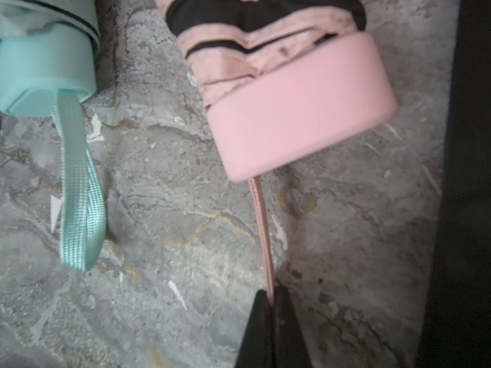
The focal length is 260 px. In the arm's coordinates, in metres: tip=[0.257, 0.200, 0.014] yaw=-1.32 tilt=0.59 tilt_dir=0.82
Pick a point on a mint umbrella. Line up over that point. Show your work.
Mint umbrella: at (25, 6)
Going straight down, the gripper lands at: (280, 298)
Offset right in the picture: about -0.087 m
Offset up in the picture: about 0.101 m
Picture right, in the arm's axes = (cos(yaw), sin(yaw)) = (cos(-1.32), sin(-1.32)) = (0.248, -0.969)
Picture up, in the arm's axes = (-sin(yaw), cos(yaw)) = (0.969, 0.248)
Move = offset right * picture right + offset up * picture up = -0.087 * (0.248, -0.969) + 0.101 * (0.969, 0.248) = (0.076, 0.109) m
Target = tip + move = (0.257, 0.200) + (0.076, 0.109) = (0.333, 0.309) m
Length of the move = sqrt(0.076^2 + 0.109^2) = 0.133 m
Lined up to begin with (within 0.02 m)? 0.133 >= 0.02, so no
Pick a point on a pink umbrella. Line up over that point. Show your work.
Pink umbrella: at (278, 59)
Going straight down, the gripper lands at: (280, 298)
Offset right in the picture: about 0.008 m
Offset up in the picture: about 0.073 m
Picture right, in the arm's axes = (cos(yaw), sin(yaw)) = (cos(-1.32), sin(-1.32)) = (0.248, -0.969)
Picture up, in the arm's axes = (-sin(yaw), cos(yaw)) = (0.969, 0.248)
Move = offset right * picture right + offset up * picture up = 0.008 * (0.248, -0.969) + 0.073 * (0.969, 0.248) = (0.073, 0.010) m
Target = tip + move = (0.257, 0.200) + (0.073, 0.010) = (0.330, 0.210) m
Length of the move = sqrt(0.073^2 + 0.010^2) = 0.074 m
Lined up to begin with (within 0.02 m)? 0.074 >= 0.02, so no
